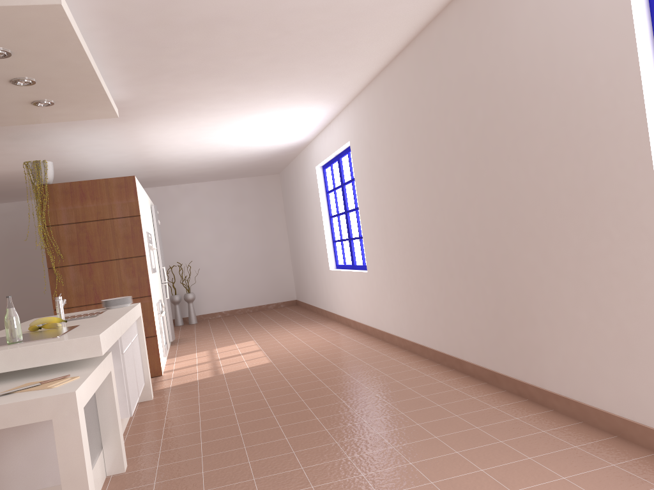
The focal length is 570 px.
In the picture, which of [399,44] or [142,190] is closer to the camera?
[399,44]

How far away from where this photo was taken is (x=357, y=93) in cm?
557

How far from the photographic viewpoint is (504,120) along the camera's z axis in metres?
3.21

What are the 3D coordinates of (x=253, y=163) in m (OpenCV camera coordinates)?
(-1.16, -1.30, 8.97)

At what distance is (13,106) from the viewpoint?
4073 millimetres

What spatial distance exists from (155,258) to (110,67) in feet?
11.4

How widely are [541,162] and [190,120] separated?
383cm

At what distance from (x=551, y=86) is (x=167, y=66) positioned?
265cm

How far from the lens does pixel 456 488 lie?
7.68 feet

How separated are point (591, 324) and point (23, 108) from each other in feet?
13.2

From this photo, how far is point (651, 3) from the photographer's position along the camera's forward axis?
2.26m

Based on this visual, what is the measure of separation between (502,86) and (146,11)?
2036 mm

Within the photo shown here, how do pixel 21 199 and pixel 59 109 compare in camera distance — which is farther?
pixel 21 199

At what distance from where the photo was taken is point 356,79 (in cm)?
507

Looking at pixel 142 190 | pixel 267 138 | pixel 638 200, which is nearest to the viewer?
pixel 638 200

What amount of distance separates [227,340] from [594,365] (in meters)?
5.34

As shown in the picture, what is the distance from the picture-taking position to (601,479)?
2.25 metres

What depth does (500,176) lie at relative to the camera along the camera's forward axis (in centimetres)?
333

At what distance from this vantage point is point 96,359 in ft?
9.59

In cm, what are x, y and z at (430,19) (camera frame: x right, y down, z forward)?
(70, -154, 386)

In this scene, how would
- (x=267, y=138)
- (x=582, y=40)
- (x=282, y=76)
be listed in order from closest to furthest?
1. (x=582, y=40)
2. (x=282, y=76)
3. (x=267, y=138)

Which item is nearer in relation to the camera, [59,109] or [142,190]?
[59,109]

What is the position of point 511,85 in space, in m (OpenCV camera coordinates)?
(1.01, -0.88, 3.10)
